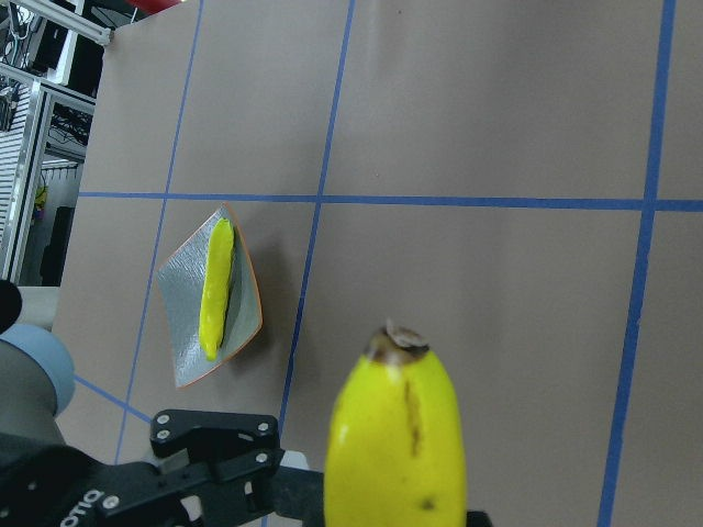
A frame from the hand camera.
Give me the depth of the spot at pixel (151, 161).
about 1.019 m
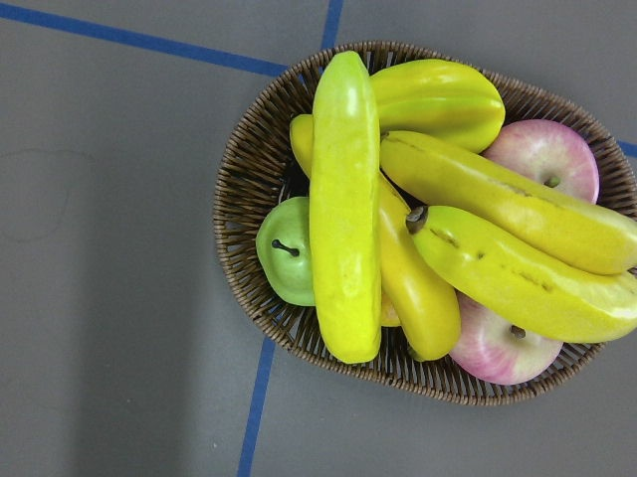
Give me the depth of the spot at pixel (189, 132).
about 0.345 m
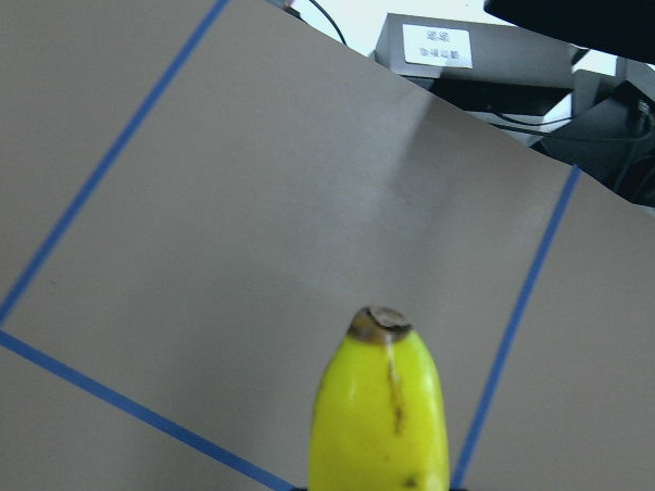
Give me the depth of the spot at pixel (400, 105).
about 0.509 m
